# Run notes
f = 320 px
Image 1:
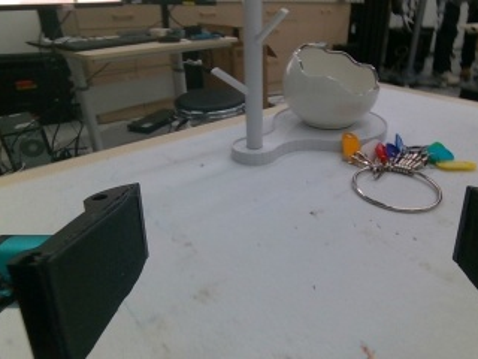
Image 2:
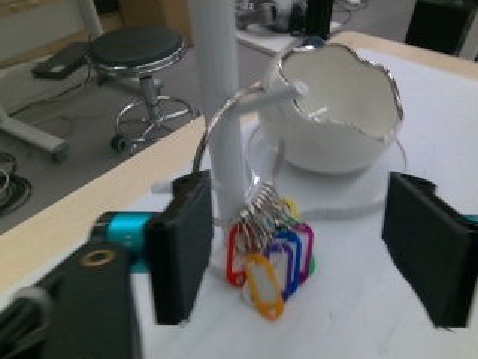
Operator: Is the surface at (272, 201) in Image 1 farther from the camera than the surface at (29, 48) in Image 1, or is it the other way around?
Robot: the surface at (29, 48) in Image 1
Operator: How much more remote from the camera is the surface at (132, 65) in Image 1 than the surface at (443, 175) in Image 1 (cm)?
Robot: about 162.4 cm
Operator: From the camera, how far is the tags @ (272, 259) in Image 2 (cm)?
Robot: about 22.1 cm
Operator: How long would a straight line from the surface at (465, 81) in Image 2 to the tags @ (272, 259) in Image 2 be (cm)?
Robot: about 45.1 cm
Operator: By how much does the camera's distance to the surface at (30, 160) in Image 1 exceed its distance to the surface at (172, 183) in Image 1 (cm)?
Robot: about 109.1 cm
